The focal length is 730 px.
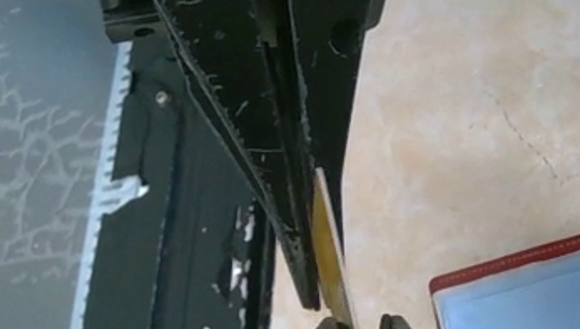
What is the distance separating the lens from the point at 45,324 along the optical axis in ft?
1.566

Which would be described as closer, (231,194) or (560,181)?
(560,181)

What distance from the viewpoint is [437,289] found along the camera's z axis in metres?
0.356

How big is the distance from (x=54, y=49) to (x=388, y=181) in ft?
1.048

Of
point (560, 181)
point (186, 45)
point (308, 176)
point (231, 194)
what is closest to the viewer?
point (186, 45)

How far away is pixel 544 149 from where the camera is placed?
14.30 inches

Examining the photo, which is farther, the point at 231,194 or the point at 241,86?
the point at 231,194

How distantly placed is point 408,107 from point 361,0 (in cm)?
26.8

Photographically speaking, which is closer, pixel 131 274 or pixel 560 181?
pixel 560 181

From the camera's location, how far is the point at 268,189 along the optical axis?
17.8cm

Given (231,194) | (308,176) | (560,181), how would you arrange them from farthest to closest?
1. (231,194)
2. (560,181)
3. (308,176)

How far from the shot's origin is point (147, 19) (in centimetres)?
21.1

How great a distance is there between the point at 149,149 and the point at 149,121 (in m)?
0.022

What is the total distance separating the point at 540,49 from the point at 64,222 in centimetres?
32.8

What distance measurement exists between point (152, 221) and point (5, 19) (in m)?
0.278

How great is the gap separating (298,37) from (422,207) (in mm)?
242

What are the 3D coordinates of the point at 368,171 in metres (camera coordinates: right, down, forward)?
(0.046, 0.004, 0.412)

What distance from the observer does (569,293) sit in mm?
317

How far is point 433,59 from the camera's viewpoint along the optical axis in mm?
422

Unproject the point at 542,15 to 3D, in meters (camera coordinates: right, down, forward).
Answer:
(0.141, -0.083, 0.397)

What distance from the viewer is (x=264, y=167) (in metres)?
0.175

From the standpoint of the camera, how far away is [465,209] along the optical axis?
14.62 inches

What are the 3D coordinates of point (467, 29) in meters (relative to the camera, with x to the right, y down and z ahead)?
(0.104, -0.078, 0.419)
